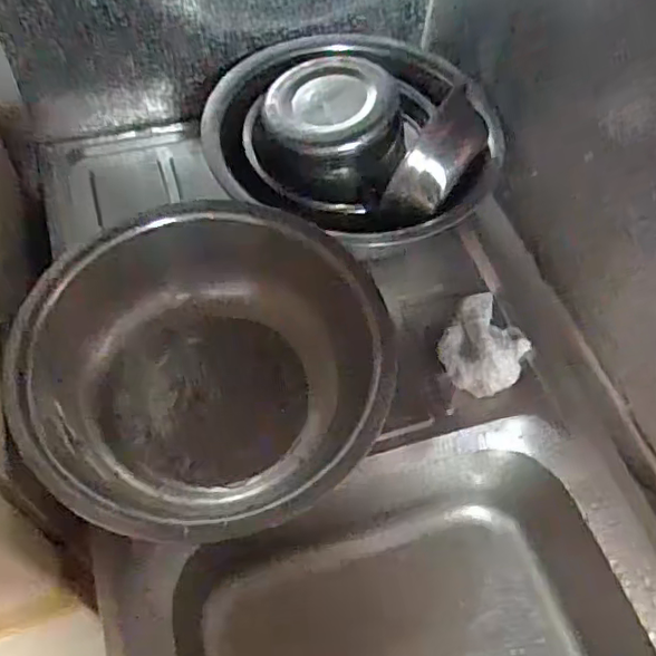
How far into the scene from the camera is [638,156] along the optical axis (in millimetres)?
592

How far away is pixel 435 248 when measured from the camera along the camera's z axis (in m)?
0.750

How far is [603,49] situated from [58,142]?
0.645m

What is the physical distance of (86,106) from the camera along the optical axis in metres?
0.850

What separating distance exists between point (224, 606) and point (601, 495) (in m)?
0.410

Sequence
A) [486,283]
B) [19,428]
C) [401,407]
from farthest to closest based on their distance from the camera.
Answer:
[486,283] → [401,407] → [19,428]

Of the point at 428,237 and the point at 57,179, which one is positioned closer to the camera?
the point at 428,237

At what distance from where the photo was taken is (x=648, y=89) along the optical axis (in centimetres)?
56.4

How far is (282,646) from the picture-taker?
72.5 cm

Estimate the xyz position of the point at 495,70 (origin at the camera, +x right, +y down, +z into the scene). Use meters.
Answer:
(0.197, -0.302, 0.782)

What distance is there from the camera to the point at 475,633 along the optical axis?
2.435 feet

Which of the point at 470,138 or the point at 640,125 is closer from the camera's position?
the point at 640,125

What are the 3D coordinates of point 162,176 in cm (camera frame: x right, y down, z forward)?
(-21.4, -19.6, 86.1)

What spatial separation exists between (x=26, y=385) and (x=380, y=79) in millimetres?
493

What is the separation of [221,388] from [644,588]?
1.480ft

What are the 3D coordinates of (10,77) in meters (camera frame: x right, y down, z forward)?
(-0.377, -0.297, 0.790)

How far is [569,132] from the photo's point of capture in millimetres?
678

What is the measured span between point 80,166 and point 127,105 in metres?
0.102

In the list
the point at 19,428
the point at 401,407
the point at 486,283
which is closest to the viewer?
the point at 19,428

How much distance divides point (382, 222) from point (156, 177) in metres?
0.309

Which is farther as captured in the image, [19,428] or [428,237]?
[428,237]

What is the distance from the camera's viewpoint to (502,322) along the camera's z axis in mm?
753

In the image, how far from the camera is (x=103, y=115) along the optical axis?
2.839 feet
